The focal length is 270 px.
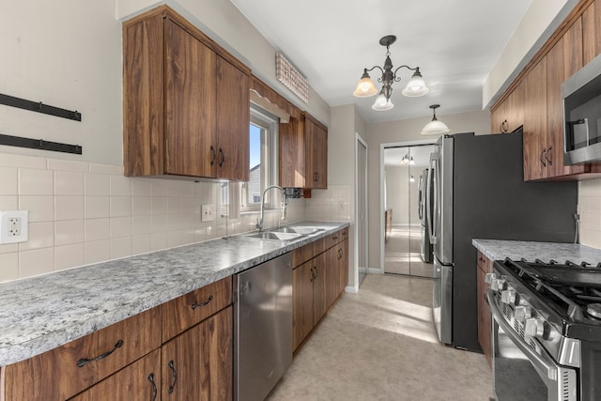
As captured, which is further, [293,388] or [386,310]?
[386,310]

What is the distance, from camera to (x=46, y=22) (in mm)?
1172

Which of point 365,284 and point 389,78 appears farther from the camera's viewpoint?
point 365,284

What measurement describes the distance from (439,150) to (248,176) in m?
1.70

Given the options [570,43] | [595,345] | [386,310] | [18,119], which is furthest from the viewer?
[386,310]

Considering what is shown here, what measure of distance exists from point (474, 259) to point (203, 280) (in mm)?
2088

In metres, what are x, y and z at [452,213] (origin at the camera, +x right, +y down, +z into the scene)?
(1.25, 0.11, 2.25)

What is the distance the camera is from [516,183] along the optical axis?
209 cm

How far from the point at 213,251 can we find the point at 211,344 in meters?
0.56

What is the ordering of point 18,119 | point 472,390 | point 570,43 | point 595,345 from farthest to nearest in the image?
point 472,390 → point 570,43 → point 18,119 → point 595,345

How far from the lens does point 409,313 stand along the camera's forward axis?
2.93m

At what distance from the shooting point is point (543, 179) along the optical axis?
183 cm

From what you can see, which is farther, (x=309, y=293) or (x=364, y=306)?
(x=364, y=306)

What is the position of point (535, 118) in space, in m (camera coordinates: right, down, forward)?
(1.59, -0.55, 1.85)

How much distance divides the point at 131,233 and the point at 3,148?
0.61 m

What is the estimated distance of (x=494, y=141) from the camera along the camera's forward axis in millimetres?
2156

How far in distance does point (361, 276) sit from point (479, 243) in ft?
7.39

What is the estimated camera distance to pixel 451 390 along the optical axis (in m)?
1.78

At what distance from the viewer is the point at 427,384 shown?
6.02 feet

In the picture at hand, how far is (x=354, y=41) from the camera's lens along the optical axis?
223cm

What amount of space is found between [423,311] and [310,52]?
113 inches

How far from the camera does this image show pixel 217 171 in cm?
166

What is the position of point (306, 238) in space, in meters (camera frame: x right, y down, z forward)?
(0.05, 0.30, 2.15)
